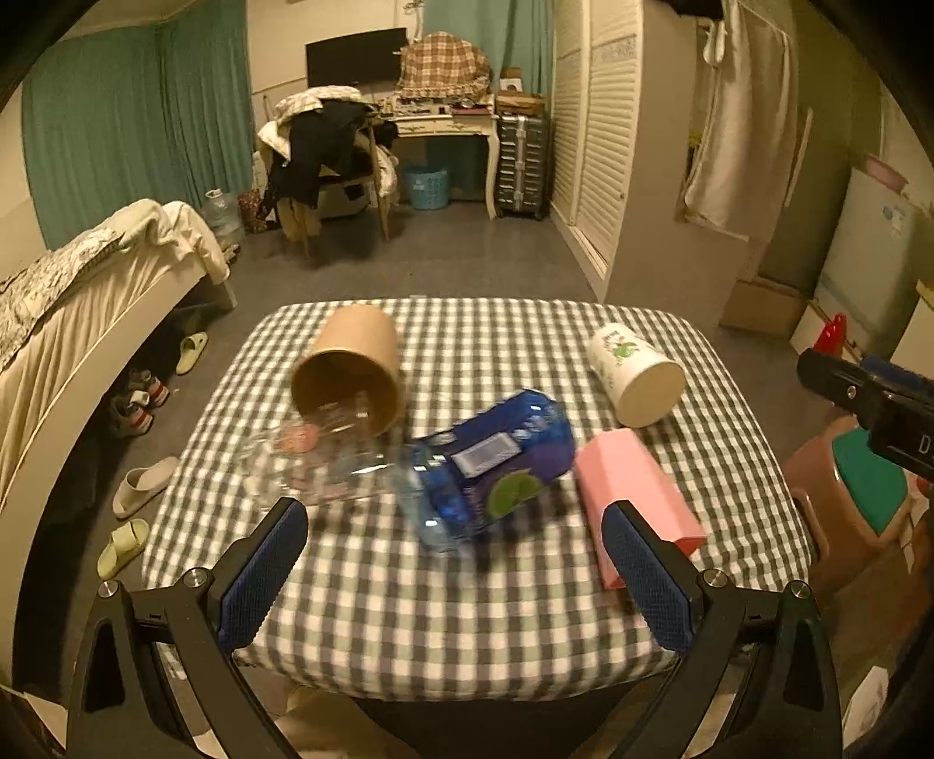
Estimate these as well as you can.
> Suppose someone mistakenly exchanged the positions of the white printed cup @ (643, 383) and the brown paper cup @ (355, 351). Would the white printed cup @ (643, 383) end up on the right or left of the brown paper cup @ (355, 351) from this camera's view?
Left
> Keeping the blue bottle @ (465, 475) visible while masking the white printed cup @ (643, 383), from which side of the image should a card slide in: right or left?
Right
